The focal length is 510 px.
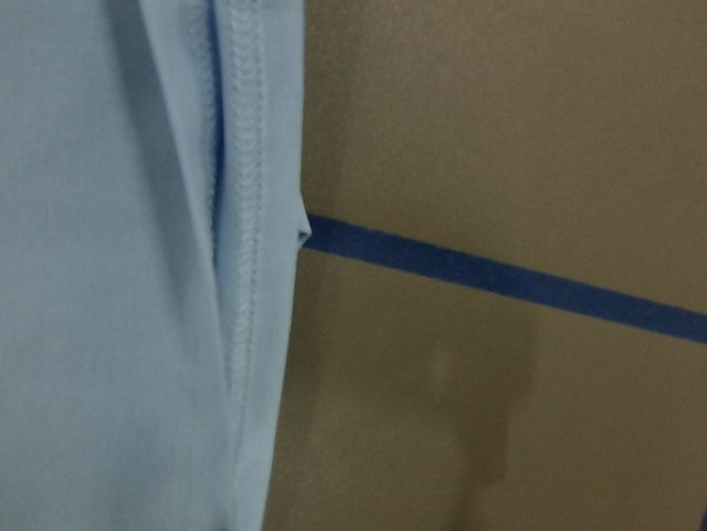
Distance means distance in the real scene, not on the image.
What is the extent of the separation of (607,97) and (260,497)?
16.3 centimetres

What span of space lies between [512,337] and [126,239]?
11.8 centimetres

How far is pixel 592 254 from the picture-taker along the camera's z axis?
16.8 centimetres

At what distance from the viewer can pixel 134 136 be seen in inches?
5.11

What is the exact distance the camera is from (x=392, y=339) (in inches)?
6.13

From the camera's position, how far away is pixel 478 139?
15.6 centimetres

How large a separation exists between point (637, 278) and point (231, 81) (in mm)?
143

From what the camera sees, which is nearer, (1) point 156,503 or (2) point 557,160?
(1) point 156,503

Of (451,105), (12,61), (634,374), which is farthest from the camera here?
(634,374)

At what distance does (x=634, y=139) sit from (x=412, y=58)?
0.08m

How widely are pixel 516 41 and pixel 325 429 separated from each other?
5.16 inches

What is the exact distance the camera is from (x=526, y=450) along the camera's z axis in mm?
169

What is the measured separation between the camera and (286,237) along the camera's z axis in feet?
0.46

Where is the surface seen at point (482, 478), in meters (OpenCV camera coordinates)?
(0.041, 0.070, 0.166)

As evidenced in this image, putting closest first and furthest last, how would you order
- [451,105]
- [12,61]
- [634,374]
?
[12,61] < [451,105] < [634,374]

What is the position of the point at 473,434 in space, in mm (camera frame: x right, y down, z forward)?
(38, 55, 164)

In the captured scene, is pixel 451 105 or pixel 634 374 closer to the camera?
pixel 451 105

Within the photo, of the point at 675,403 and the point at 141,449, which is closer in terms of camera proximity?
the point at 141,449

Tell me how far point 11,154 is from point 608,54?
0.17 meters

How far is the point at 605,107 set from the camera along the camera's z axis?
0.16 m

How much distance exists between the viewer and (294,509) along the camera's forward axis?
15.4 cm

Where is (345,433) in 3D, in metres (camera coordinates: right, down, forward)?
(-0.003, 0.051, 0.155)

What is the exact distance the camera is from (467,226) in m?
0.16
